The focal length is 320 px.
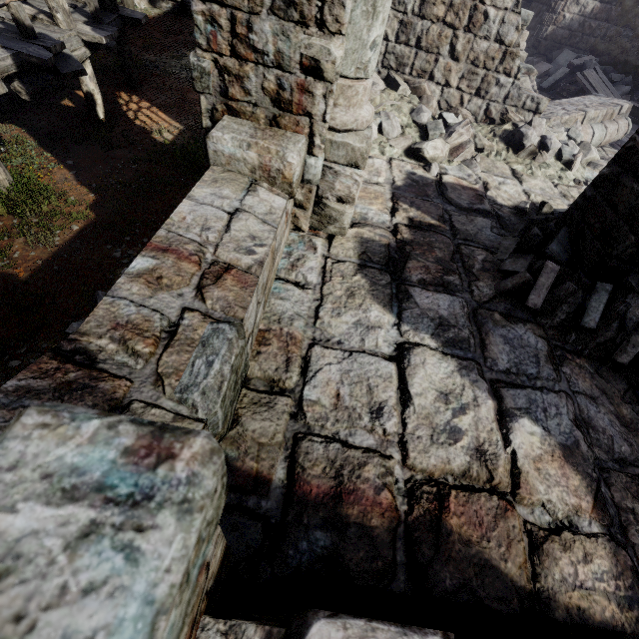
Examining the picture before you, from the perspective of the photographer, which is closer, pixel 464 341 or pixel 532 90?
pixel 464 341

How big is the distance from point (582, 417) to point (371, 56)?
13.6 feet

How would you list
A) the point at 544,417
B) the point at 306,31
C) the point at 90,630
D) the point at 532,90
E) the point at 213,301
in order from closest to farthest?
1. the point at 90,630
2. the point at 213,301
3. the point at 306,31
4. the point at 544,417
5. the point at 532,90

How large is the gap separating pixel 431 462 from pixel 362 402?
0.73 metres

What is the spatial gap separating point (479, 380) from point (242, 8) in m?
3.96

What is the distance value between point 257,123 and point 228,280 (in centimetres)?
195

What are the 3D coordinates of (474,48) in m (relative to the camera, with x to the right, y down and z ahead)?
(3.31, -5.77, 6.80)

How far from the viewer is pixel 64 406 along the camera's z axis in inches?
18.2

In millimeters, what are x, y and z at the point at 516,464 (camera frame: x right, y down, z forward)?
(1719, 1266, 2785)

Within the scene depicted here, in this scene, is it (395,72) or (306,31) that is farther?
(395,72)

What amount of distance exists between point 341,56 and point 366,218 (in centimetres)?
218

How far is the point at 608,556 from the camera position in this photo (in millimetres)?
2467

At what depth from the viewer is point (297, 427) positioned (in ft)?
8.60

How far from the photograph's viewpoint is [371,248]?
4.32 m

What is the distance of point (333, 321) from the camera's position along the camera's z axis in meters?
3.39

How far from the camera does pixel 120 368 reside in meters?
1.66

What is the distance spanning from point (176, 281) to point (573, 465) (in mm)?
3684

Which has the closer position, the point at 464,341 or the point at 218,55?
the point at 218,55

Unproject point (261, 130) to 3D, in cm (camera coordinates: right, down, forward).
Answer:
(-58, -188, 317)

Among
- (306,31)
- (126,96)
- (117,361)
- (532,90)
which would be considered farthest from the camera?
(126,96)

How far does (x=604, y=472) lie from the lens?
2.90 metres

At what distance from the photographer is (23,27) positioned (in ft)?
21.4

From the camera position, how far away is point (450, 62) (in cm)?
703
